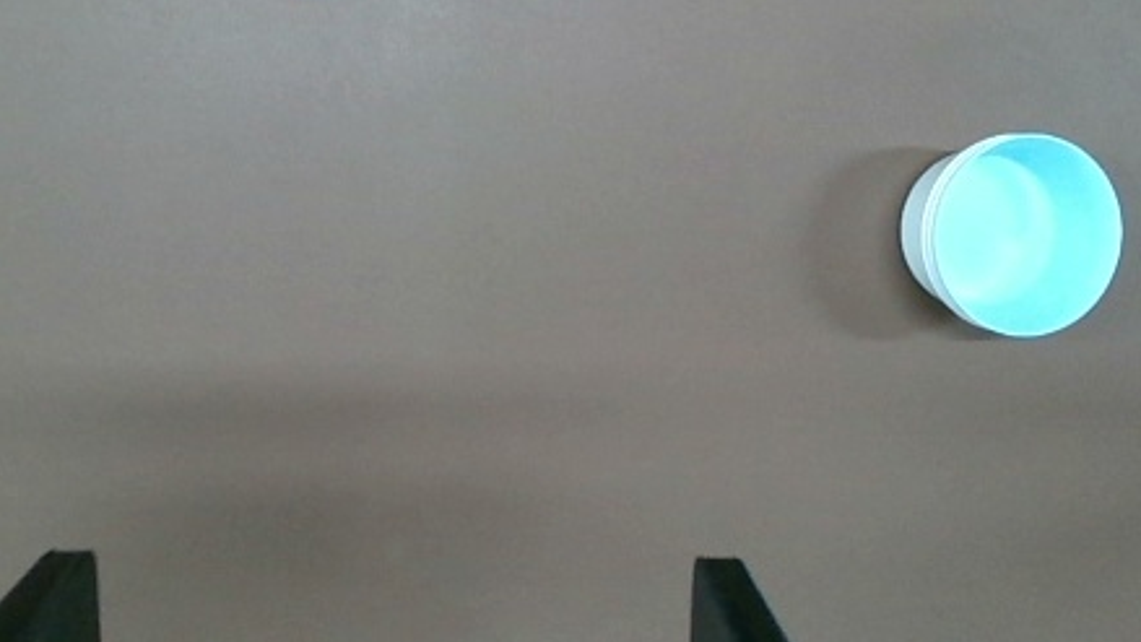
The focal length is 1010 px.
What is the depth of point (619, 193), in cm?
61.0
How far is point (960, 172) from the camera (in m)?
0.593
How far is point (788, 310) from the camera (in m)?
0.625
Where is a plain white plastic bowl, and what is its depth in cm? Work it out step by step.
Pixel: (1012, 230)
Edge pixels: (903, 235), (1121, 235)
Size in the image = 1121 - 903 = 218 px
Physical size ≈ 12.7 cm
Depth = focal length * physical size / size in the image = 1010 * 12.7 / 218 = 58.8 cm
